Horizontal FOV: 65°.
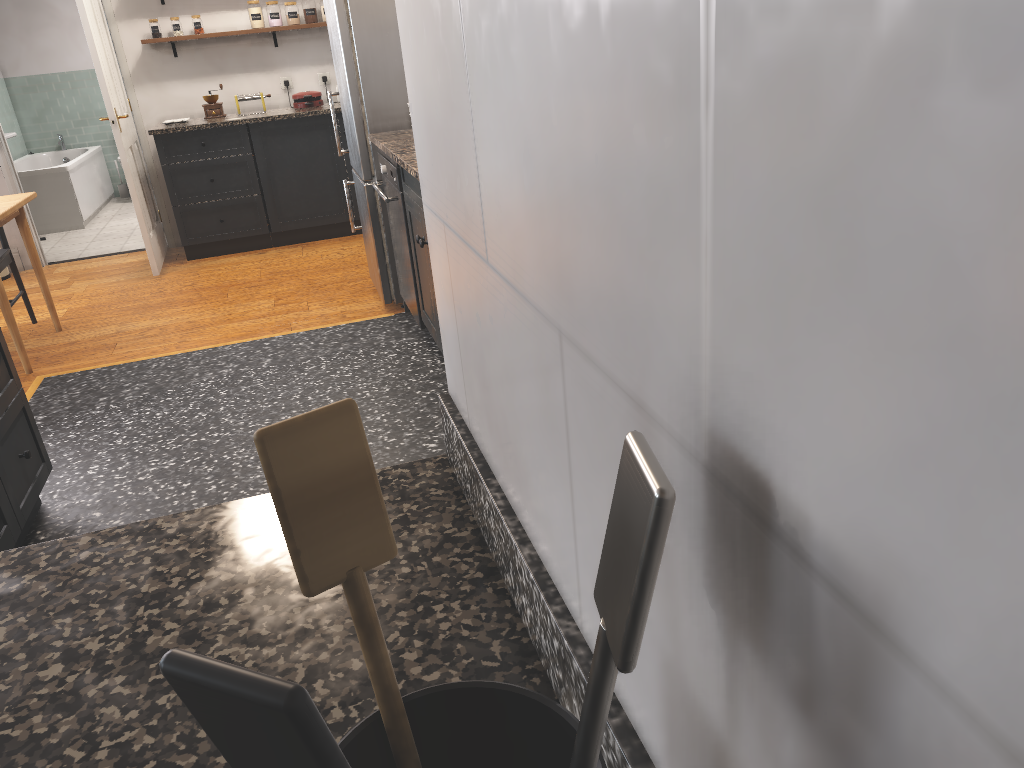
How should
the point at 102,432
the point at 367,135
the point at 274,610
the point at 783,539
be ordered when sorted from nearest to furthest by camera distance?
the point at 783,539, the point at 274,610, the point at 102,432, the point at 367,135

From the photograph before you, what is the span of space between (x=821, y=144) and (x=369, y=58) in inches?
155.87

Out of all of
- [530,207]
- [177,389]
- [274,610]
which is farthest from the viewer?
[177,389]

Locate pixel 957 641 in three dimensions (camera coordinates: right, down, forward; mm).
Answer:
(97, 56, 176)

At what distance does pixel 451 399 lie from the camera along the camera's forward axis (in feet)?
2.73

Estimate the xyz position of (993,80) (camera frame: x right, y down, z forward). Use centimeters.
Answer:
(8.3, -5.2, 13.9)

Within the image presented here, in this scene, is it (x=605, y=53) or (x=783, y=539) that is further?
(x=605, y=53)

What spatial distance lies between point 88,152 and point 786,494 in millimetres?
9103

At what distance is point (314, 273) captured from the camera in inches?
202.13

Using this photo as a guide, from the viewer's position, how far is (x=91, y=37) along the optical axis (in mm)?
4831

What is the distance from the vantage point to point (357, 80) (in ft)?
12.53

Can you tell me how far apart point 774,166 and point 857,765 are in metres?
0.17

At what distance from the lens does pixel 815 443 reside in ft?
0.70

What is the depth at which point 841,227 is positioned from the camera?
18.6 centimetres

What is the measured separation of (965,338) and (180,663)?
0.603 feet

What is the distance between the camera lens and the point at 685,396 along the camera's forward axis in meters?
0.28

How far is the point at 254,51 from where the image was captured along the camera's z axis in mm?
5870

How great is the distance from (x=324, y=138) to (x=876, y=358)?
19.390ft

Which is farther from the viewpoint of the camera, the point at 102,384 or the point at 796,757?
the point at 102,384

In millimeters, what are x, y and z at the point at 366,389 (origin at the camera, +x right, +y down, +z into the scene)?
(-606, 23, 3363)

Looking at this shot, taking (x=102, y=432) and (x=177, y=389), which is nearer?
(x=102, y=432)

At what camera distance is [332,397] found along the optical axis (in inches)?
130.70

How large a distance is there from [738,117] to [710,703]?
22.3 cm
